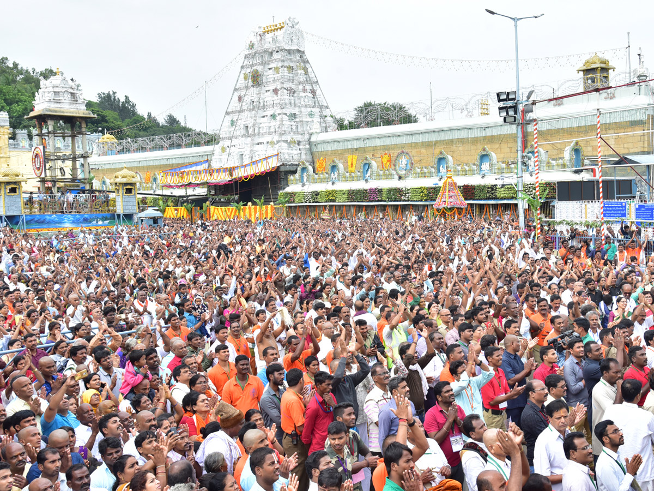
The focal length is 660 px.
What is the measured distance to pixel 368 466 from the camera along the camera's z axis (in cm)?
510

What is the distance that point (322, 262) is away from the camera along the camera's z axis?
13500mm

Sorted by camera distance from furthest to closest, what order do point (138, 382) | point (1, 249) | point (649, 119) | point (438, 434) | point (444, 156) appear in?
point (444, 156) → point (649, 119) → point (1, 249) → point (138, 382) → point (438, 434)

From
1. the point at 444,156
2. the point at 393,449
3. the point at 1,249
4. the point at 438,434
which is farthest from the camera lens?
the point at 444,156

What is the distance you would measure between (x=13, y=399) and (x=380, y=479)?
12.2 ft

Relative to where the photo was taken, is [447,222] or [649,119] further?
[649,119]

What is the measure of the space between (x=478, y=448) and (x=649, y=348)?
302 centimetres

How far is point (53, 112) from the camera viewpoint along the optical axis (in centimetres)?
4697

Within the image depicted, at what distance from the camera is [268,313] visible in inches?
353

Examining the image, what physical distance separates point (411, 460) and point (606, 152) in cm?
3346

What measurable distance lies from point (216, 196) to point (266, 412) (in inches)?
1757

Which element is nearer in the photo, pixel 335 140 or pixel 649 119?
pixel 649 119

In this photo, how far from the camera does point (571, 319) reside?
8508mm

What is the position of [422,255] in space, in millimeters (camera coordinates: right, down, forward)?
(2209, 234, 15359)

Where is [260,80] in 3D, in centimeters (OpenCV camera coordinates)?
(-515, -1282, 5144)

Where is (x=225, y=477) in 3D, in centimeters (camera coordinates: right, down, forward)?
(-65, 147, 420)

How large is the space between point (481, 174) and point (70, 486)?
35557mm

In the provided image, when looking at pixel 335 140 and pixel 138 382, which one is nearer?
pixel 138 382

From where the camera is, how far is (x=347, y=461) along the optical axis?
5.01m

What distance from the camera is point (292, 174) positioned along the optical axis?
4903 cm

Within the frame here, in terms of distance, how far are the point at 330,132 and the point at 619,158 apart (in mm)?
24040

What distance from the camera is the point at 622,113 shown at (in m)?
33.1

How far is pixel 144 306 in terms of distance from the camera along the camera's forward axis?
33.3 feet
